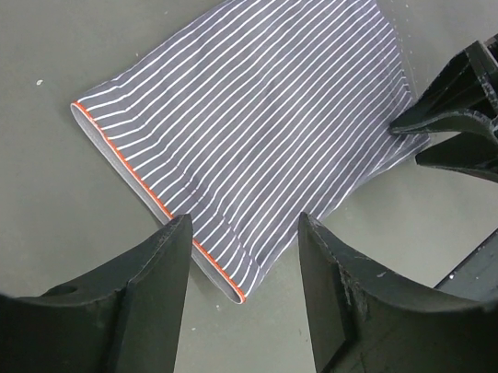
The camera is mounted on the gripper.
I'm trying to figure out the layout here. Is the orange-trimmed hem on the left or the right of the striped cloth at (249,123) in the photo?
Left

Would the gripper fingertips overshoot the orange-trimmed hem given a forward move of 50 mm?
No

